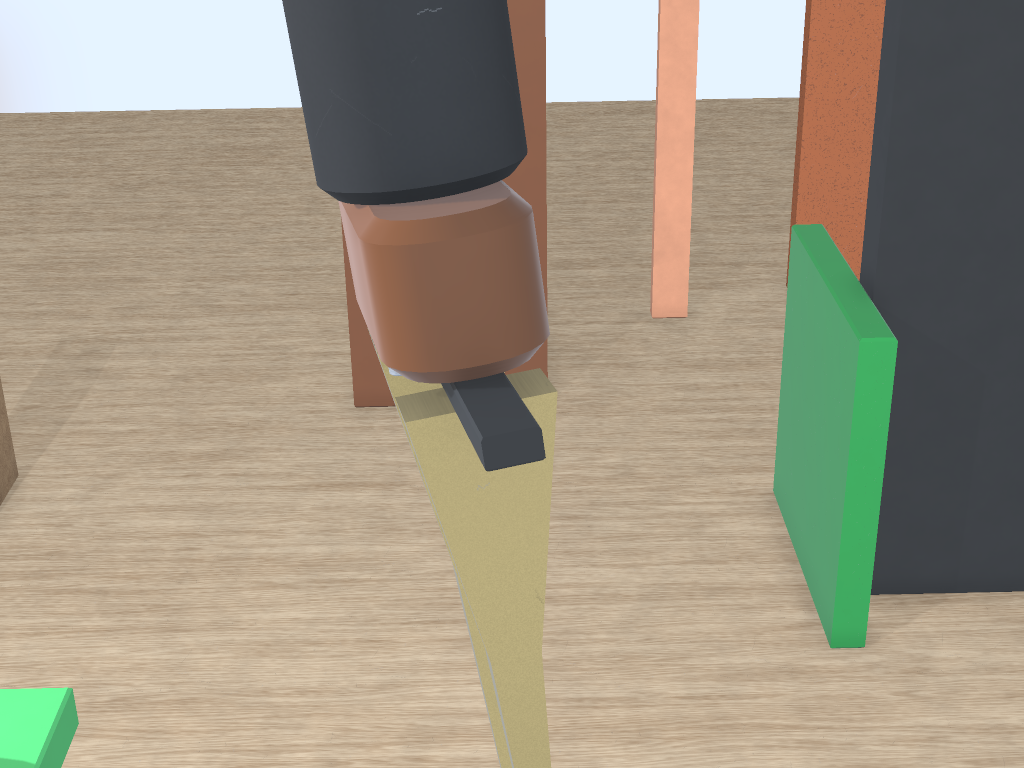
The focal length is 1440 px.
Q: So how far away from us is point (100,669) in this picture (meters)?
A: 2.12 m.
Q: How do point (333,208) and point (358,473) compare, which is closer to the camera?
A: Pretty sure it's point (358,473).
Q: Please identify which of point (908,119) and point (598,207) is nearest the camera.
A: Point (908,119).
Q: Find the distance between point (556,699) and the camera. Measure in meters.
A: It's roughly 2.04 m from the lens.
